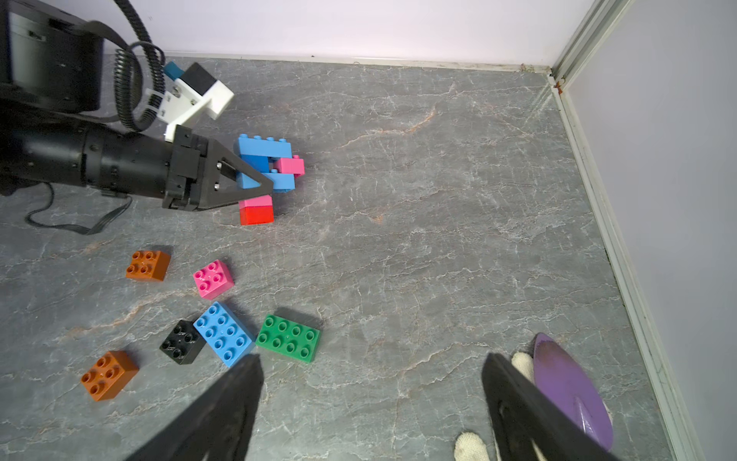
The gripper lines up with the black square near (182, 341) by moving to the left.
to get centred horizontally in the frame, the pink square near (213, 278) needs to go right.
